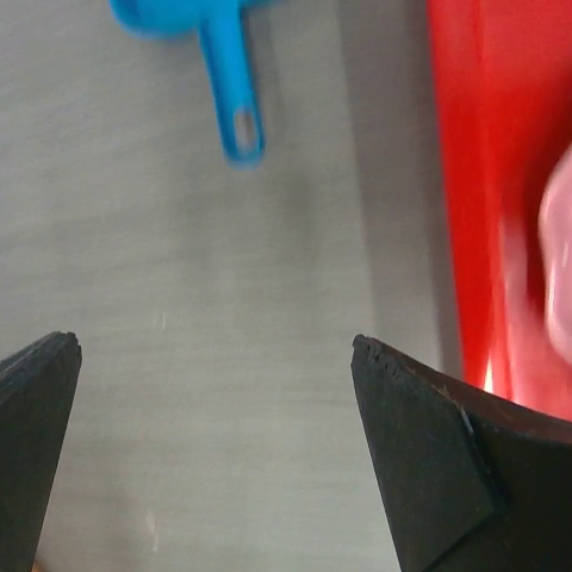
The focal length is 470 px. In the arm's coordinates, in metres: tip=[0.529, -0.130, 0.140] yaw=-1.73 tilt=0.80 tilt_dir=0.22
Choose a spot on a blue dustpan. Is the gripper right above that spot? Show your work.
Blue dustpan: at (216, 18)
Spot straight below the gripper: (294, 293)
Gap right in the image: about -0.035 m
Gap up in the image: about 0.138 m
Image right, in the arm's axes = (cos(yaw), sin(yaw)) = (cos(-1.73), sin(-1.73)) = (-0.159, -0.987)
Image up, in the arm's axes = (-sin(yaw), cos(yaw)) = (0.987, -0.159)
Move = gap right * image right + gap up * image up = -0.035 * (-0.159, -0.987) + 0.138 * (0.987, -0.159) = (0.142, 0.013) m
New position = tip + move = (0.529, -0.130) + (0.142, 0.013) = (0.671, -0.117) m
Length of the move = sqrt(0.142^2 + 0.013^2) = 0.143 m
Lined up (within 0.02 m)? 0.143 >= 0.02, so no
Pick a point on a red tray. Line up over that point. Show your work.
Red tray: at (520, 64)
Spot straight below the gripper: (294, 293)
Gap right in the image: about 0.099 m
Gap up in the image: about 0.105 m
Image right, in the arm's axes = (cos(yaw), sin(yaw)) = (cos(-1.73), sin(-1.73)) = (-0.159, -0.987)
Image up, in the arm's axes = (-sin(yaw), cos(yaw)) = (0.987, -0.159)
Move = gap right * image right + gap up * image up = 0.099 * (-0.159, -0.987) + 0.105 * (0.987, -0.159) = (0.088, -0.114) m
New position = tip + move = (0.529, -0.130) + (0.088, -0.114) = (0.617, -0.244) m
Length of the move = sqrt(0.088^2 + (-0.114)^2) = 0.144 m
Lined up already (within 0.02 m)? 0.144 >= 0.02, so no
